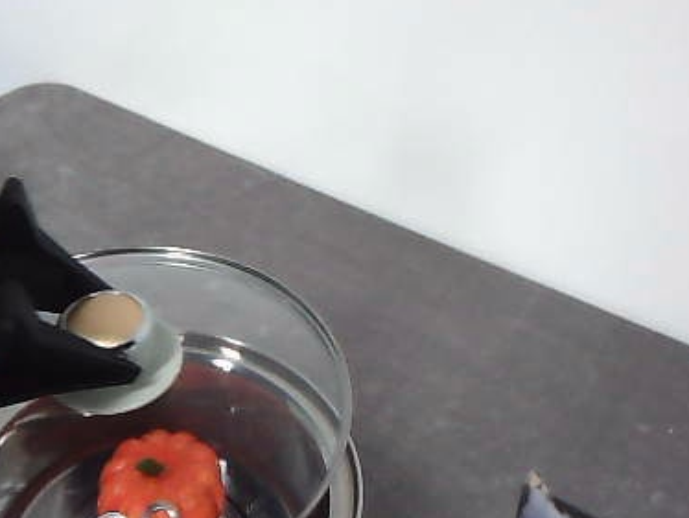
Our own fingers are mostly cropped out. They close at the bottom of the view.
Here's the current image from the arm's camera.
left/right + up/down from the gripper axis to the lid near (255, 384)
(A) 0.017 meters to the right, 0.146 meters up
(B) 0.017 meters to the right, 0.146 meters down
(B) 0.017 meters to the right, 0.146 meters down
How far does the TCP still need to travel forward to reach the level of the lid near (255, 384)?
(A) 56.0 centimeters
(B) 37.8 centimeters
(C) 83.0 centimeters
(B) 37.8 centimeters
